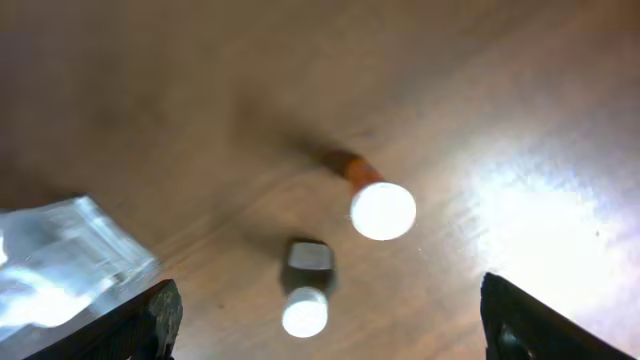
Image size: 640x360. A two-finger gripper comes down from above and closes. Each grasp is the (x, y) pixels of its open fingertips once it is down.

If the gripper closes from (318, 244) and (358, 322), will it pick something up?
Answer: No

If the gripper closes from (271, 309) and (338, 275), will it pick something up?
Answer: Yes

